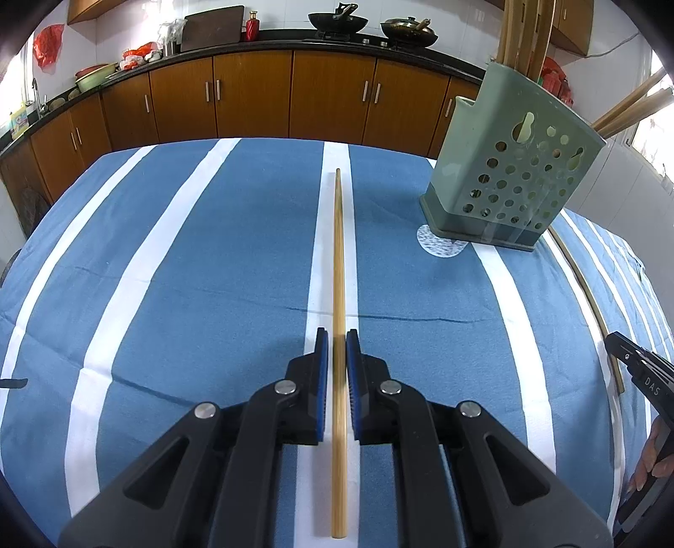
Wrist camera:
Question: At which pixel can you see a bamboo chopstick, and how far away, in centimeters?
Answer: [338, 270], 15.7 cm

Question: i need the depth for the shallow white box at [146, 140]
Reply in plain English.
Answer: I don't see the shallow white box anywhere in the frame.

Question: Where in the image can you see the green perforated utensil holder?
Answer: [512, 169]

